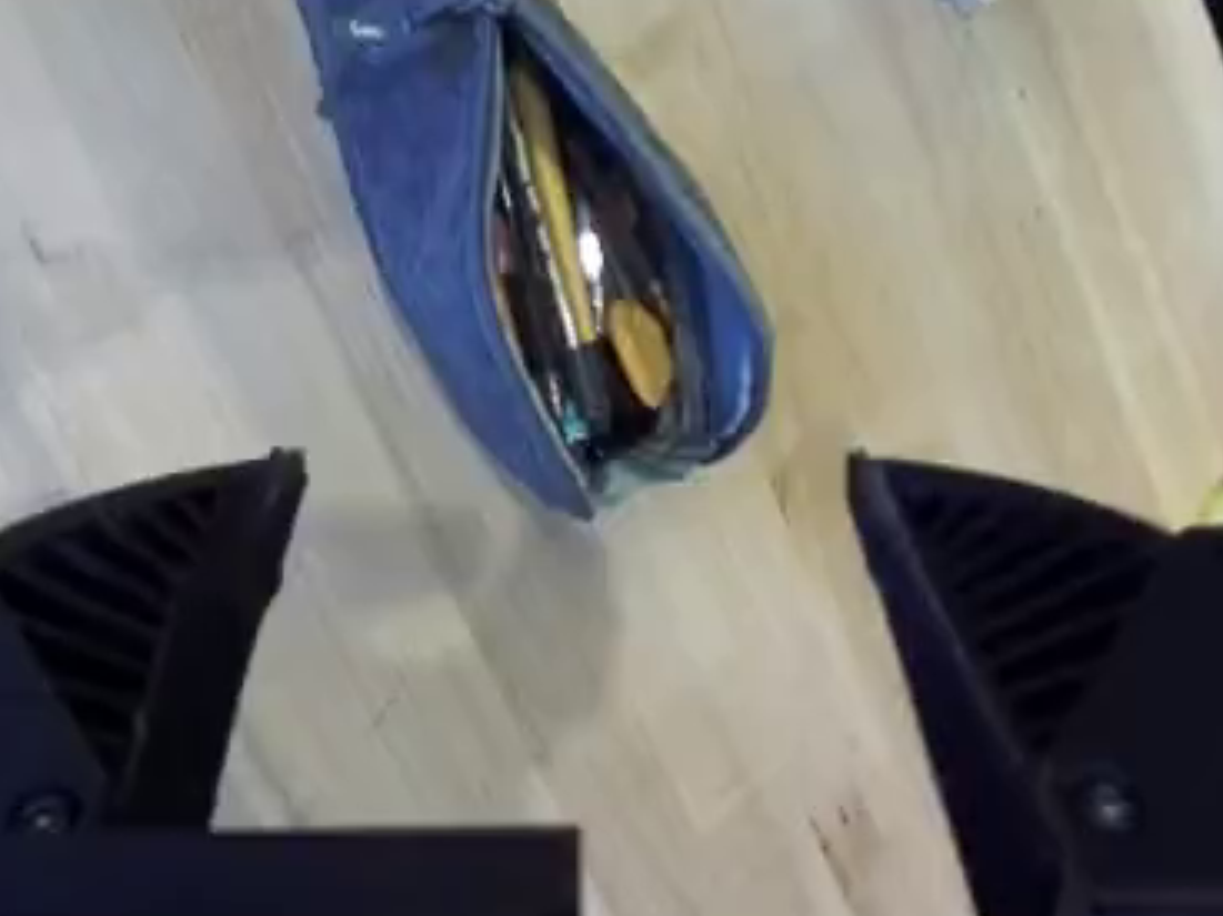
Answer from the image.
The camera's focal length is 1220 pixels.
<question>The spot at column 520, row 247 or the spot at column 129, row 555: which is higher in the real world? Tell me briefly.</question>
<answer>The spot at column 129, row 555 is higher.</answer>
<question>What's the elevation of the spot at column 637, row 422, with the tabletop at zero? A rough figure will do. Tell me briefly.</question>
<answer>It's 3 cm up.</answer>
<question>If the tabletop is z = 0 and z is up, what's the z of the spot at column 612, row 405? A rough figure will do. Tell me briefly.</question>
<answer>It's 3 cm up.</answer>
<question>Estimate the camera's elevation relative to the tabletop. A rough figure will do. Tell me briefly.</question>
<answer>It's 44 cm up.</answer>
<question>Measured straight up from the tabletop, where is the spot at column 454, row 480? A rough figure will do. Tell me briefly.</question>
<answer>It's 0 cm up.</answer>
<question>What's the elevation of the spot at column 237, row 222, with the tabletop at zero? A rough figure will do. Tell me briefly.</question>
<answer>It's 0 cm up.</answer>
